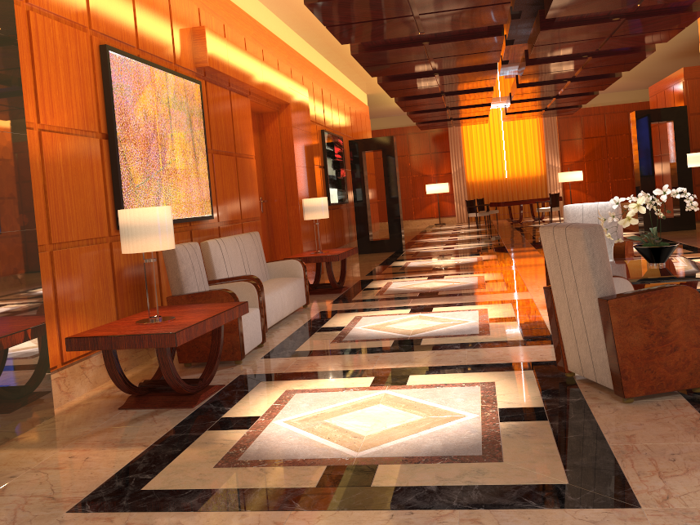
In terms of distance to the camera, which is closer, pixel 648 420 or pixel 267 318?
pixel 648 420

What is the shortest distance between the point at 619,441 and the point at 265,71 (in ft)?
24.6

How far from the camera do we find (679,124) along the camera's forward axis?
14.4 meters

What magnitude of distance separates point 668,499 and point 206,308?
3271 millimetres

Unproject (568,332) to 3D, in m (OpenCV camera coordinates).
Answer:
(1.29, 0.41, 4.33)

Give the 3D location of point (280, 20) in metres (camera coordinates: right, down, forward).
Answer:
(-1.11, -3.87, 11.36)

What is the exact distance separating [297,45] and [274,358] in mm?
8054

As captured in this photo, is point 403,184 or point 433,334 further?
point 403,184

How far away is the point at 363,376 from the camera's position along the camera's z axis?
4970mm

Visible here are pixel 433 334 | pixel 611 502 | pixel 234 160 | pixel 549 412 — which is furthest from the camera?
pixel 234 160

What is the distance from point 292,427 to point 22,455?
1441 mm

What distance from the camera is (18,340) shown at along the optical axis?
4319mm

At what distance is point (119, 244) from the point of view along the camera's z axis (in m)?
5.70

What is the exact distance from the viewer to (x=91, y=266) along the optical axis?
527 cm

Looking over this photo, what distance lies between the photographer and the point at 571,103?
1940cm

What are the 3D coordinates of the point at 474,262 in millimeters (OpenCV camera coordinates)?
(2052, -4, 11934)

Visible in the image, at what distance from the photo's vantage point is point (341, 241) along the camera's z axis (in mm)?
14946

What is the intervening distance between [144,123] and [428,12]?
12.4ft

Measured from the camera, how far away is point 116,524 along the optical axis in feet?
9.64

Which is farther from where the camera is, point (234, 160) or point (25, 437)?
point (234, 160)

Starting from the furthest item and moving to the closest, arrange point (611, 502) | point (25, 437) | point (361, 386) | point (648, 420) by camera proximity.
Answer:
point (361, 386) > point (25, 437) > point (648, 420) > point (611, 502)

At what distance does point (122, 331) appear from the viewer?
4.40 metres

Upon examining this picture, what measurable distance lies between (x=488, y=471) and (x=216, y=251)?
171 inches
